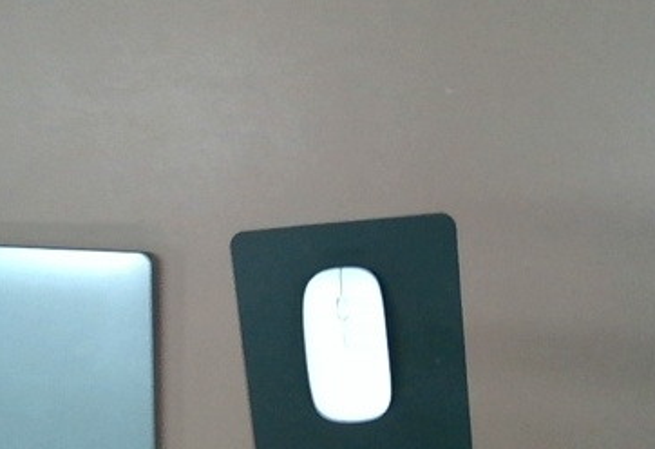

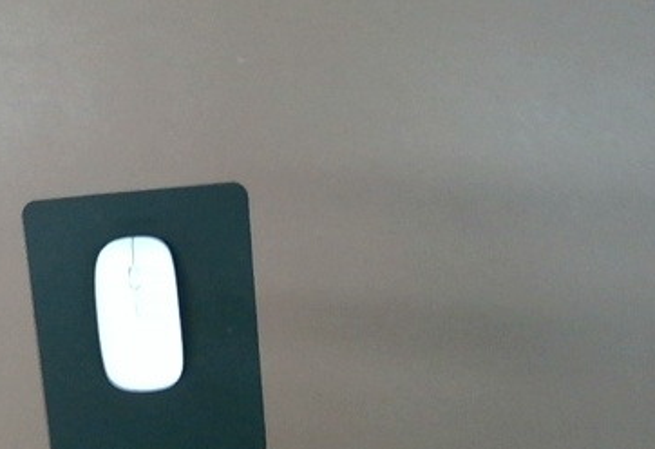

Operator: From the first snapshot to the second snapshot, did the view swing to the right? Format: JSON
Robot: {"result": "yes"}
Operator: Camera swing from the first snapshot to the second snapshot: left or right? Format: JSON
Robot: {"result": "right"}
